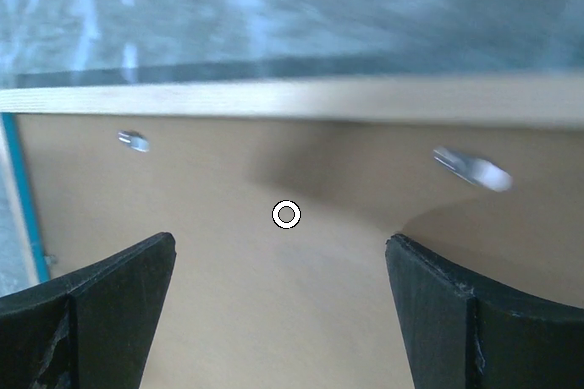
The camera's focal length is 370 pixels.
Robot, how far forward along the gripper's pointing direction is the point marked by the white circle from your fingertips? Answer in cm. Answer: 2.6
